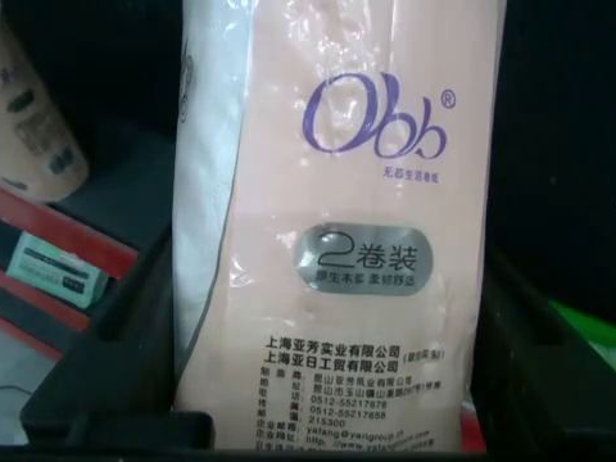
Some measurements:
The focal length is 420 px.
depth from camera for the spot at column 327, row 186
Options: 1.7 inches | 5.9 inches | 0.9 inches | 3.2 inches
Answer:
3.2 inches
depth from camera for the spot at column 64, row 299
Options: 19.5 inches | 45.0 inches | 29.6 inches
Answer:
29.6 inches
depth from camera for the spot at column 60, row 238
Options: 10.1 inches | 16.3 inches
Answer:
16.3 inches
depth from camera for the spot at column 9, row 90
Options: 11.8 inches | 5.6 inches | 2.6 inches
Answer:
11.8 inches
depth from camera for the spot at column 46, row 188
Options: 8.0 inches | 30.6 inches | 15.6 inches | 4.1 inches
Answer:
15.6 inches
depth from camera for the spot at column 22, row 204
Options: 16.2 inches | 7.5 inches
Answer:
16.2 inches
